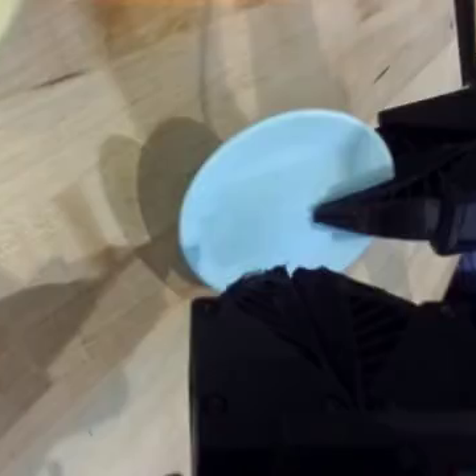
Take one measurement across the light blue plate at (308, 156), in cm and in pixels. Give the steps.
True size ≈ 10.3 cm
Edges: (181, 213), (389, 179)
Size in pixels = √((389 - 181)² + (213 - 179)²) = 211 px
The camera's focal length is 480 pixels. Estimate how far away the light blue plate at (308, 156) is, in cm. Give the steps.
Distance = focal length × true size / size in pixels = 480 × 10.3 / 211 = 23.4 cm
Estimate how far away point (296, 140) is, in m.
0.219
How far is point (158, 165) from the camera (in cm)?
26.4
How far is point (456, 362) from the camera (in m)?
0.140
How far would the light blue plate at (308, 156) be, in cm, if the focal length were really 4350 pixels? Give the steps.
Distance = focal length × true size / size in pixels = 4350 × 10.3 / 211 = 212.3 cm
